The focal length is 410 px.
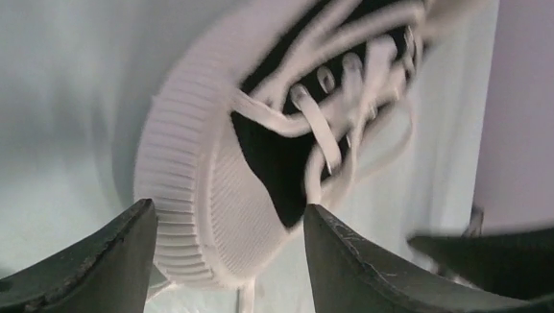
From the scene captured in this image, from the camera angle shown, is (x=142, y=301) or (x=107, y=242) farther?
(x=142, y=301)

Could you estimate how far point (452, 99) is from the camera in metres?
0.524

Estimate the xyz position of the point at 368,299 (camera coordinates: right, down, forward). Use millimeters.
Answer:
(17, 27, 81)

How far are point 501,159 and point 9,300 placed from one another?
79.6cm

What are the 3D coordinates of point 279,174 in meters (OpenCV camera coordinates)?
(0.001, 0.008, 0.177)

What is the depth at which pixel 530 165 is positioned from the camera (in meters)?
0.713

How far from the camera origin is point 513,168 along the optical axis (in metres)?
0.729

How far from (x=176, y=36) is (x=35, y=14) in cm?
5.9

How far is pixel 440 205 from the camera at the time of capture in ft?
1.834

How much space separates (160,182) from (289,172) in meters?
0.060

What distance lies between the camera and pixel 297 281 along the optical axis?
29.1 centimetres

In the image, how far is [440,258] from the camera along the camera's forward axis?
299mm

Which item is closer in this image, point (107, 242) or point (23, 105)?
point (107, 242)

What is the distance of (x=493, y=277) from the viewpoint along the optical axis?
11.52 inches

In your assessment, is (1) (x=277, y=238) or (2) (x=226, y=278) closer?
(2) (x=226, y=278)

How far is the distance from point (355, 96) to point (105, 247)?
0.130m

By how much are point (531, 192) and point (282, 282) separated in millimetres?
608

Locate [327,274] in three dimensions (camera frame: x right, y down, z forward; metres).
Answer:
(0.013, 0.032, 0.112)

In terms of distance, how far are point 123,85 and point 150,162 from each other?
0.035 m

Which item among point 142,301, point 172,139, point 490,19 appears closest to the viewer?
point 142,301

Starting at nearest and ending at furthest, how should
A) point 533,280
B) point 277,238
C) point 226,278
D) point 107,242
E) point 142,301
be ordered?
point 107,242 → point 142,301 → point 226,278 → point 277,238 → point 533,280

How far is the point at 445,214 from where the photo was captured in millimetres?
591

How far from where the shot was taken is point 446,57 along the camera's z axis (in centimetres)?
47.7
